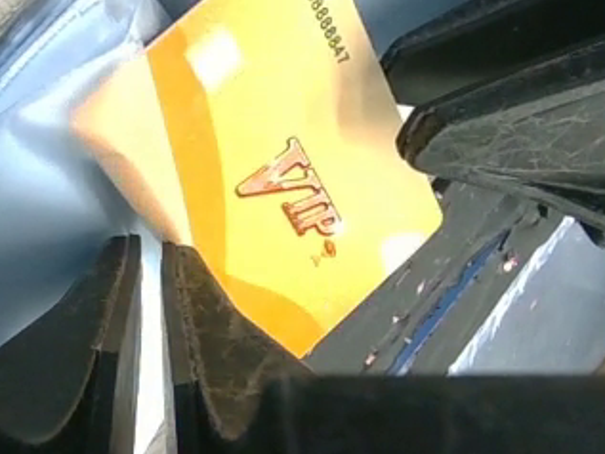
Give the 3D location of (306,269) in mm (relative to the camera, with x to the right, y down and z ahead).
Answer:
(0, 8, 170)

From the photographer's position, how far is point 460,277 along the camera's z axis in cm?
34.5

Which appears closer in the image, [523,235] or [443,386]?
[443,386]

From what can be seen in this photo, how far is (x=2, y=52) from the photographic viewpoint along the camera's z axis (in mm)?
113

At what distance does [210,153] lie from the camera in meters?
0.144

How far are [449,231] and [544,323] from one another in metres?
0.210

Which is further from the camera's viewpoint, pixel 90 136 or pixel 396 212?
pixel 396 212

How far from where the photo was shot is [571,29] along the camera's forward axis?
0.165 metres

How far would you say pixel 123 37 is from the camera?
12.7 cm

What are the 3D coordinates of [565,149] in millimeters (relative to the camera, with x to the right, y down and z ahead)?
(47, -14, 158)

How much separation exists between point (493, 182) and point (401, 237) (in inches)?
1.12

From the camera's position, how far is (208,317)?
0.104 meters

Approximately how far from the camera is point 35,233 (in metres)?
0.128

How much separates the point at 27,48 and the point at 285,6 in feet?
0.155

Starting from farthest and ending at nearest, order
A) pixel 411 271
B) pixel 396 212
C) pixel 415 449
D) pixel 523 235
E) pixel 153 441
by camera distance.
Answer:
pixel 523 235, pixel 411 271, pixel 153 441, pixel 396 212, pixel 415 449

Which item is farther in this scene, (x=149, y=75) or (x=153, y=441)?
(x=153, y=441)

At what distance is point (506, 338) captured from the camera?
444 millimetres

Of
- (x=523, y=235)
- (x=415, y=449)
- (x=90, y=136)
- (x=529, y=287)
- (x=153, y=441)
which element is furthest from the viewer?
(x=529, y=287)

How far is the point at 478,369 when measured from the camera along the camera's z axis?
0.419m

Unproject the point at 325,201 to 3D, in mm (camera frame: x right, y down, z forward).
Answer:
(4, -5, 166)

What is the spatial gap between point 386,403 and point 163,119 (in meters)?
0.106

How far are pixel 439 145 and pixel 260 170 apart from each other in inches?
1.27
